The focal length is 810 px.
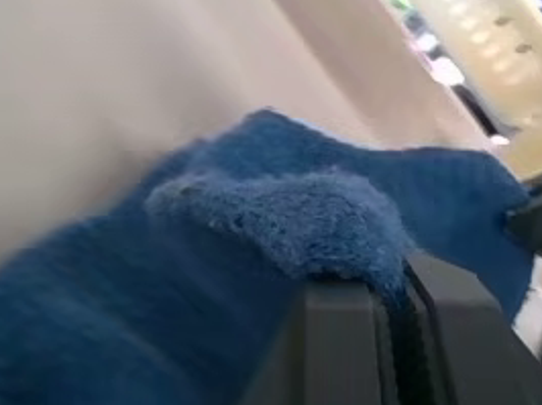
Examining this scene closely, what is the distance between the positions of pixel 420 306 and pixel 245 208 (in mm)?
30

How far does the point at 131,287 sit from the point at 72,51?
8.8 centimetres

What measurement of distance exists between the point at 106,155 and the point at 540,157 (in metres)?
0.333

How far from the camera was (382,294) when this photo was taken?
8.7 cm

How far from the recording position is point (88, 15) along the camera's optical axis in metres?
0.238

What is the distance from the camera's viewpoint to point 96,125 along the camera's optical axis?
204mm

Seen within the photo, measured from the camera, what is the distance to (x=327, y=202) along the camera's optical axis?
0.311 ft

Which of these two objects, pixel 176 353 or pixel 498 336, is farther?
pixel 176 353

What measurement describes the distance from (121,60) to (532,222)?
0.123 meters

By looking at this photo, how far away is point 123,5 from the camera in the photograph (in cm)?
25.9

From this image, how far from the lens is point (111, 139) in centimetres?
20.5

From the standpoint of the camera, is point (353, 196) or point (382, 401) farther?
point (353, 196)

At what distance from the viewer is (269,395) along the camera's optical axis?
70mm

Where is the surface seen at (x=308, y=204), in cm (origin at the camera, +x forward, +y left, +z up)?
(9.5, -0.5, 0.0)

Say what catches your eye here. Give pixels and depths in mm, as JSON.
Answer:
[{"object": "blue sock", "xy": [182, 359], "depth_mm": 150}]

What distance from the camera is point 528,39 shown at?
1.281 ft

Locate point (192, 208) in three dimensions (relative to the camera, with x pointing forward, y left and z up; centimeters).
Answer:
(11.5, 1.1, -0.1)
